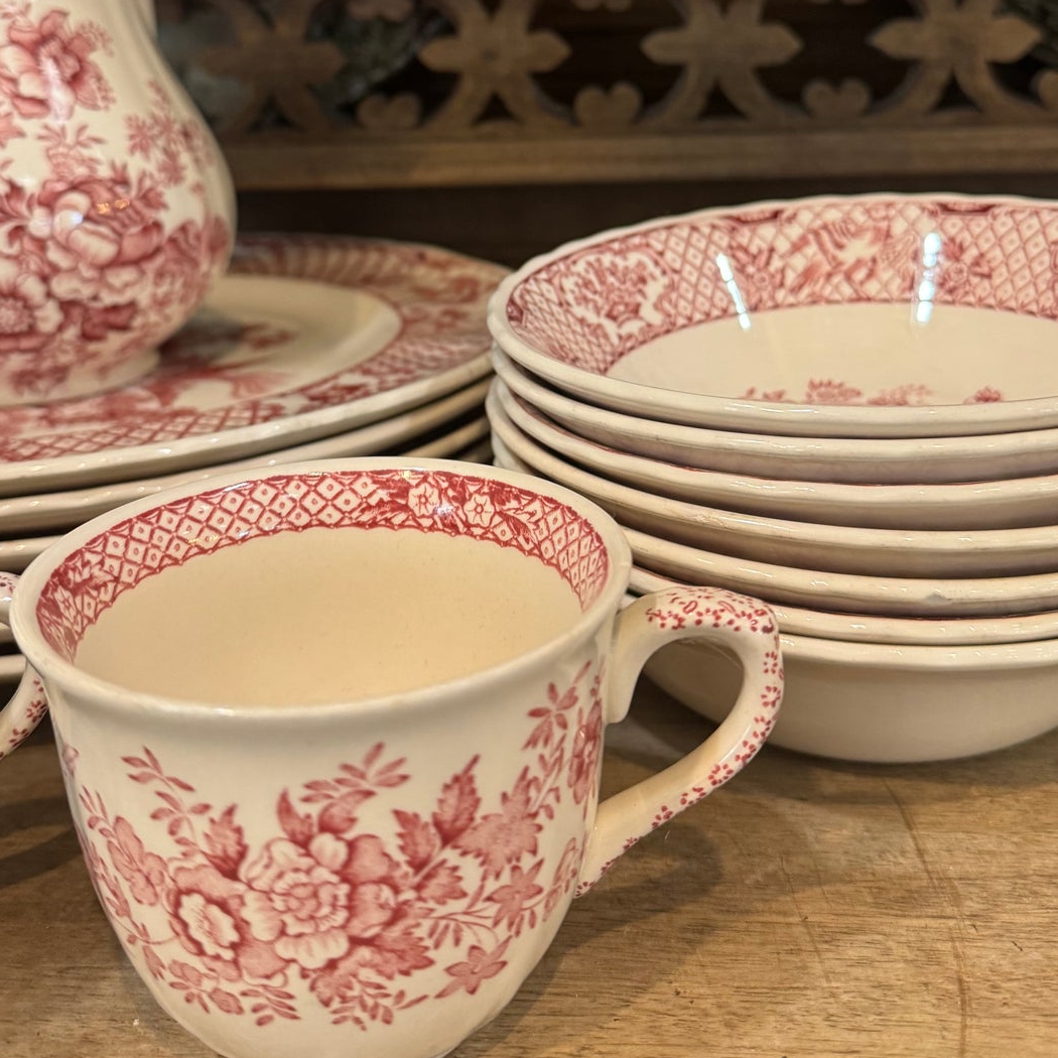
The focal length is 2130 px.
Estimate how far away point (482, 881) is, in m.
0.293
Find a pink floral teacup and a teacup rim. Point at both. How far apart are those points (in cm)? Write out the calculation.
Pink floral teacup: at (380, 753), depth ≈ 28.0 cm
Teacup rim: at (308, 711), depth ≈ 27.6 cm
Gap in the image plane ≈ 1.1 cm
Depth gap = 28.0 - 27.6 = 0.4 cm
Straight-line distance = √(gap in the image plane² + depth gap²) = √(1.1² + 0.4²) = 1.2 cm
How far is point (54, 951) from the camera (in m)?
0.339
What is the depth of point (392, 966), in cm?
28.9
